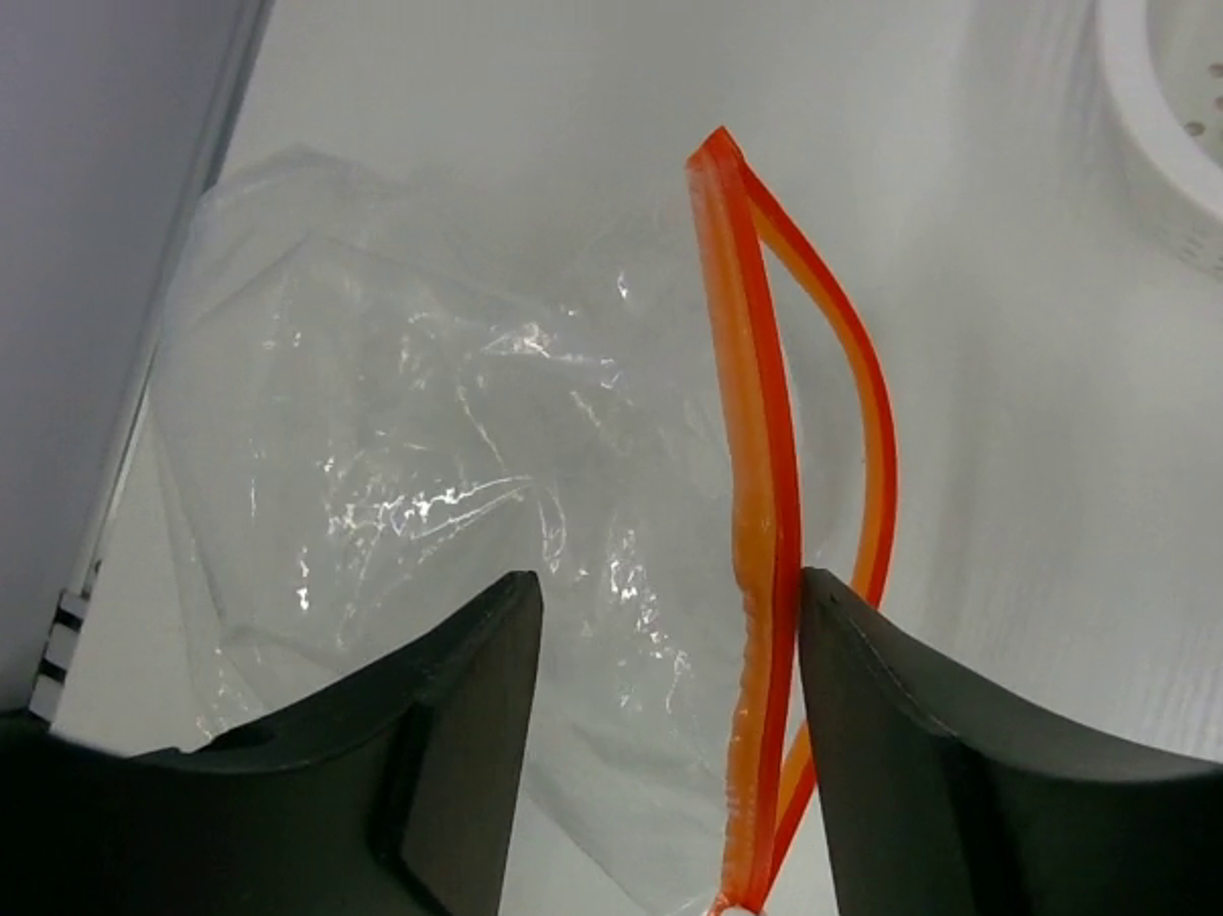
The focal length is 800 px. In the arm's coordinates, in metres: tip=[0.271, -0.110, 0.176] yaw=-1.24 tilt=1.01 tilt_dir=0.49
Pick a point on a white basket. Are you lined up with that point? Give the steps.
White basket: pixel (1203, 72)
Where the gripper would land if lowered straight down: (776, 585)
Error right in the picture ≈ 0.154 m
Error up in the picture ≈ 0.177 m
Picture right, in the arm's axes = (cos(yaw), sin(yaw)) = (cos(-1.24), sin(-1.24)) = (0.325, -0.946)
Picture up, in the arm's axes = (-sin(yaw), cos(yaw)) = (0.946, 0.325)
Move = error right × picture right + error up × picture up = 0.154 × (0.325, -0.946) + 0.177 × (0.946, 0.325) = (0.217, -0.088) m
Target = tip + move = (0.271, -0.110) + (0.217, -0.088) = (0.488, -0.198) m
Distance to move = √(0.217² + (-0.088)²) = 0.234 m
Lined up (within 0.02 m)? 0.234 ≥ 0.02, so no
